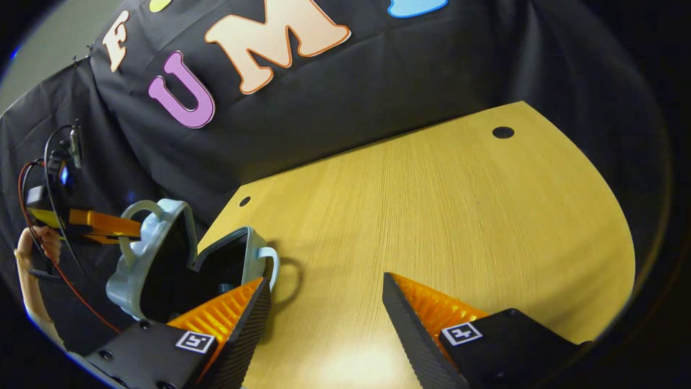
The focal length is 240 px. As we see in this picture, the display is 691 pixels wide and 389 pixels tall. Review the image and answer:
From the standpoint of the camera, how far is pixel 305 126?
0.66 meters

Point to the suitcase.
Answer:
(152, 263)

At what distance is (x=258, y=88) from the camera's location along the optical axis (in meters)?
0.58

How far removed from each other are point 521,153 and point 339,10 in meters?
0.59

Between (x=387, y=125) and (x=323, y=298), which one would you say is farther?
(x=387, y=125)

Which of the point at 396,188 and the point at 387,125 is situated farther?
the point at 387,125

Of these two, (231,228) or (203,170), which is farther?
(203,170)

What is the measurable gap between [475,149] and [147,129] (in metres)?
1.19

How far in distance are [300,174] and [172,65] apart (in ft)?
2.11

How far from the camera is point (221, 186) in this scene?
2.924 ft

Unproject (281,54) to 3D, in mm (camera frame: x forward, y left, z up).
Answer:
(510, 165, 435)

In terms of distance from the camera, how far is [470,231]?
33.4 cm

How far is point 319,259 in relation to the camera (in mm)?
435

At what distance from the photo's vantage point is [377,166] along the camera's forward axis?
601mm

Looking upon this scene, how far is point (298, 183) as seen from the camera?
0.71m

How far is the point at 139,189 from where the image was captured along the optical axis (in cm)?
76.9

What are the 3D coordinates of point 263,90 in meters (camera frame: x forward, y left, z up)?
(0.586, 0.234, 0.346)

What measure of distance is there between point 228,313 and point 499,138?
23.85 inches
